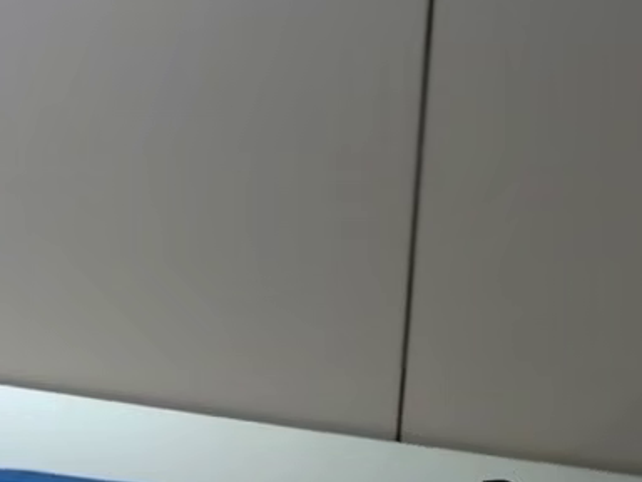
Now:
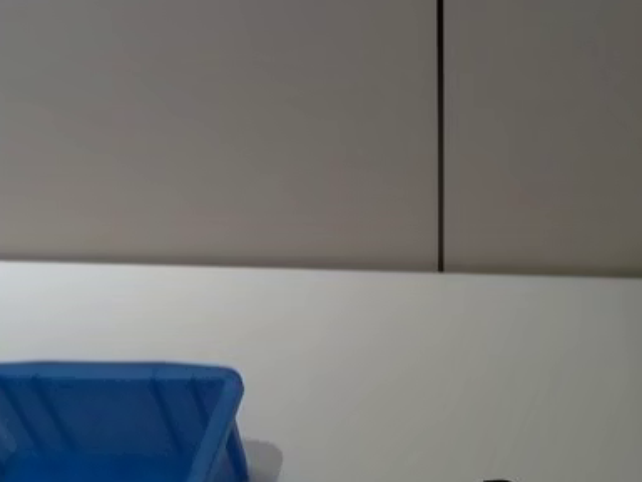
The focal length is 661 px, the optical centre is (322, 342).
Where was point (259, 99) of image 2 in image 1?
[257, 271]
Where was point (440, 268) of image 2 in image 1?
[398, 438]
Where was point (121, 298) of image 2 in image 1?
[100, 429]
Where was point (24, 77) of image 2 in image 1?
[55, 226]
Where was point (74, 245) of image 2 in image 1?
[64, 376]
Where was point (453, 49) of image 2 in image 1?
[425, 253]
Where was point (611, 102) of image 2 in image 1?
[552, 312]
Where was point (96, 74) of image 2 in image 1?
[119, 232]
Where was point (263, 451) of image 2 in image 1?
out of view
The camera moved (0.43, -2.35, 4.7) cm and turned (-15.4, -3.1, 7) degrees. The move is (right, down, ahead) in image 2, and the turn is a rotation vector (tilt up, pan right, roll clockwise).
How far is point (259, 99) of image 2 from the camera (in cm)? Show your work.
In image 1: (257, 271)
Lens distortion: small
Corrected for the turn = (257, 271) rotated by (15.4, 3.1, -7) degrees = (270, 89)
Disparity in x = 270 - 259 = 11 px
Pixels from centre = 270 - 322 = -52 px
Depth = (focal length * move right - pixels from centre * move ahead) / disparity = (661 * 0.43 - (-52) * 4.7) / 11 = (284.23 - (-244.4)) / 11 = 528.63 / 11 = 48.1 cm
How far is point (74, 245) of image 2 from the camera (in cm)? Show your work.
In image 1: (64, 376)
Lens distortion: small
Corrected for the turn = (64, 376) rotated by (15.4, 3.1, -7) degrees = (96, 227)
Disparity in x = 96 - 74 = 22 px
Pixels from centre = 96 - 322 = -226 px
Depth = (focal length * move right - pixels from centre * move ahead) / disparity = (661 * 0.43 - (-226) * 4.7) / 22 = (284.23 - (-1062.2)) / 22 = 1346.43 / 22 = 61.2 cm
